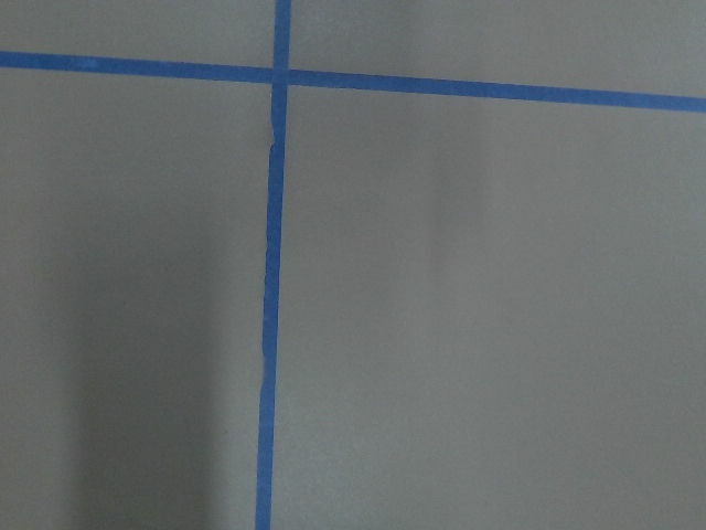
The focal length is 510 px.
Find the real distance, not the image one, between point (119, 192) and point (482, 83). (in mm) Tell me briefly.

It's about 249 mm.

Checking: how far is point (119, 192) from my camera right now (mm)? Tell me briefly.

Its depth is about 324 mm.

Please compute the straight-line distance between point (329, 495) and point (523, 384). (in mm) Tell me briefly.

About 151 mm apart.

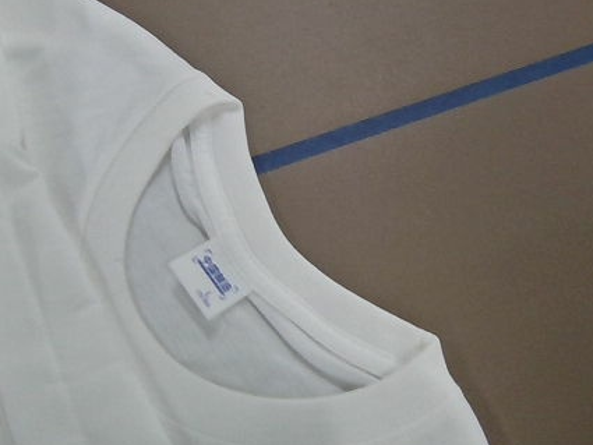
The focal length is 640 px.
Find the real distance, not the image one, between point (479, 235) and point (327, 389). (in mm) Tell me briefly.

It's about 100 mm.

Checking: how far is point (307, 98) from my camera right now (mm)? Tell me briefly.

Its depth is about 326 mm.

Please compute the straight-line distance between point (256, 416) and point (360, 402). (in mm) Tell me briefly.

About 43 mm apart.

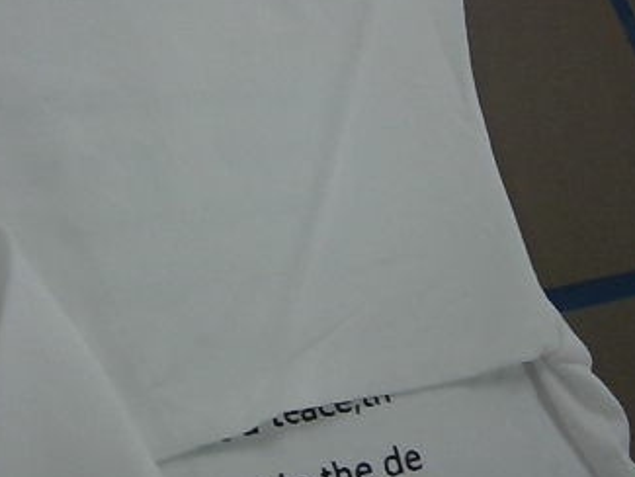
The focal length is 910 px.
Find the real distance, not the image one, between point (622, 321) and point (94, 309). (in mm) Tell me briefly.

It's about 203 mm.

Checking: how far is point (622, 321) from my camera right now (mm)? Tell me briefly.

Its depth is about 359 mm.

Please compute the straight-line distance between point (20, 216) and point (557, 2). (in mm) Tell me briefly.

About 264 mm apart.

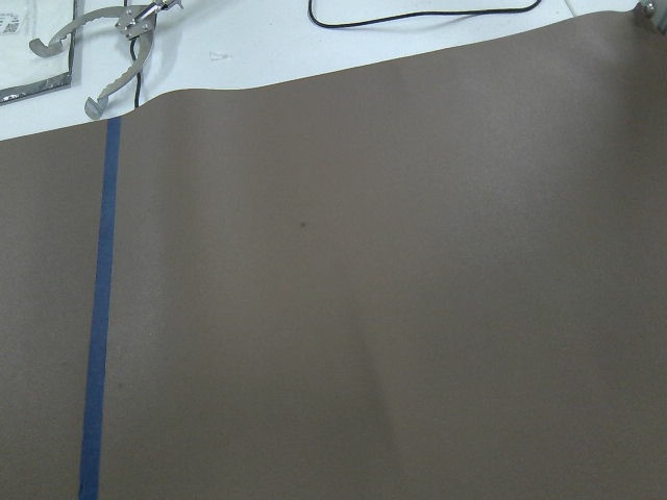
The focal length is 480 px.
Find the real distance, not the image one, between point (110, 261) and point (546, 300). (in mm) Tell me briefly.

It's about 245 mm.

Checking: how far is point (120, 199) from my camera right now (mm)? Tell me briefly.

Its depth is about 308 mm.

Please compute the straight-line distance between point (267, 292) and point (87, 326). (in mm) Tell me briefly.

About 103 mm apart.

